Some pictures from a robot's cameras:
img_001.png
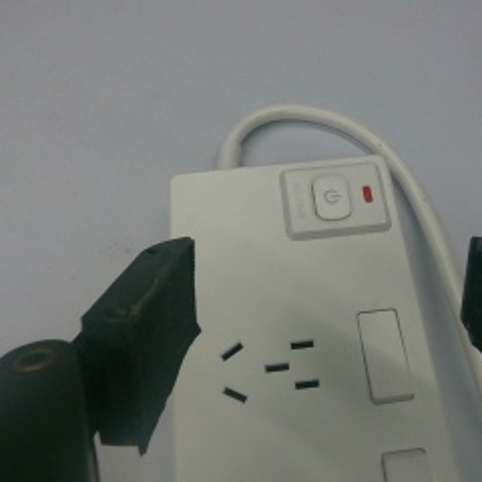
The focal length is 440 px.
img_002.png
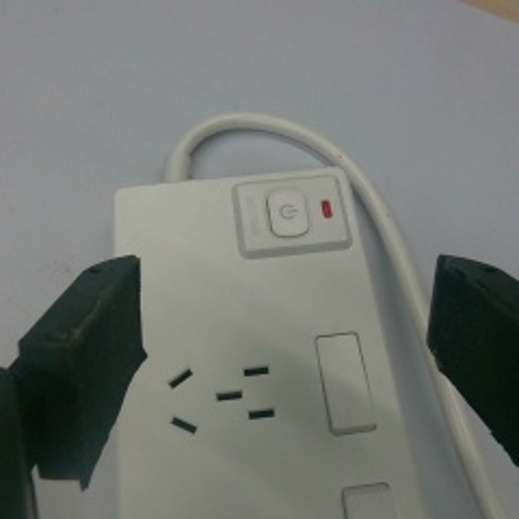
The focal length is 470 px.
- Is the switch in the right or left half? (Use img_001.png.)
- right
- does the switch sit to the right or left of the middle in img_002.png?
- right
